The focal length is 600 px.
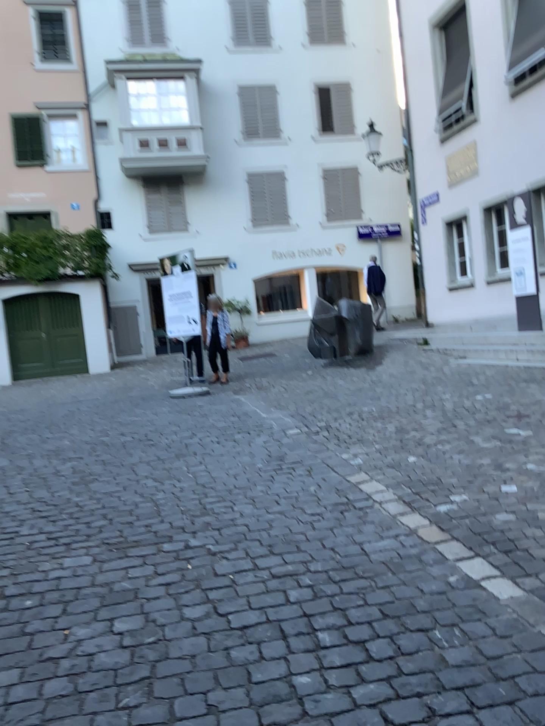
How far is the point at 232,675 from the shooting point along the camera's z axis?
6.83 feet

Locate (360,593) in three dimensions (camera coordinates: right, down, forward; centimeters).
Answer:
(38, 101, 255)

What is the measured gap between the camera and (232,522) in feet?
11.5

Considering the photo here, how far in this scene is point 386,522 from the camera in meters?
3.29

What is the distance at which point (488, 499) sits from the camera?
3430 mm

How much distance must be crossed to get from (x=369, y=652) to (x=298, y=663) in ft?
0.84

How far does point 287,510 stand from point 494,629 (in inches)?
62.5

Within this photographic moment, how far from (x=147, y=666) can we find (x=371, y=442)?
304 cm

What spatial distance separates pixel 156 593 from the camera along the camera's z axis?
8.85 feet

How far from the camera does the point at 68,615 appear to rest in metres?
2.56

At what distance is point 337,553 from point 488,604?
2.59 feet

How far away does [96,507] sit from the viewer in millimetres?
3953

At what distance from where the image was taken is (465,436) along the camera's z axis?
4664 millimetres

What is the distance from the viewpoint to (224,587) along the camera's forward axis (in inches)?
106

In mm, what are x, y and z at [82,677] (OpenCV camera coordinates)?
(-667, 1140, 2129)

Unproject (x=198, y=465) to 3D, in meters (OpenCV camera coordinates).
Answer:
(-0.58, 0.87, 4.78)

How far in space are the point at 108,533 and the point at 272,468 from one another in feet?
4.73
